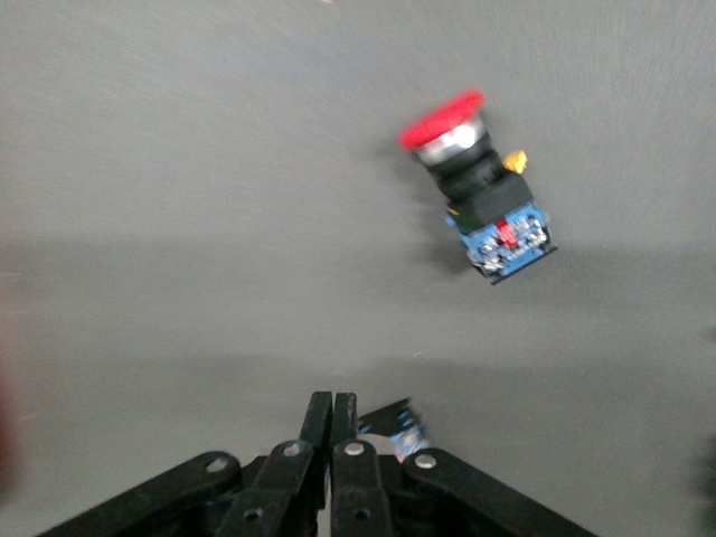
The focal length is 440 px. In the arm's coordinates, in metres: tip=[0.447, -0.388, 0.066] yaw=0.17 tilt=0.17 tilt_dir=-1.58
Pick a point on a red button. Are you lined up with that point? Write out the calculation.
Red button: at (476, 191)
Going straight down, the gripper lands at: (345, 357)
Error right in the picture ≈ 0.059 m
Error up in the picture ≈ 0.088 m
Picture right, in the arm's axes = (cos(yaw), sin(yaw)) = (cos(0.17), sin(0.17)) = (0.986, 0.169)
Picture up, in the arm's axes = (-sin(yaw), cos(yaw)) = (-0.169, 0.986)
Move = error right × picture right + error up × picture up = 0.059 × (0.986, 0.169) + 0.088 × (-0.169, 0.986) = (0.043, 0.097) m
Target = tip + move = (0.447, -0.388) + (0.043, 0.097) = (0.490, -0.291) m
Distance to move = √(0.043² + 0.097²) = 0.106 m
Lined up (within 0.02 m)? 0.106 ≥ 0.02, so no
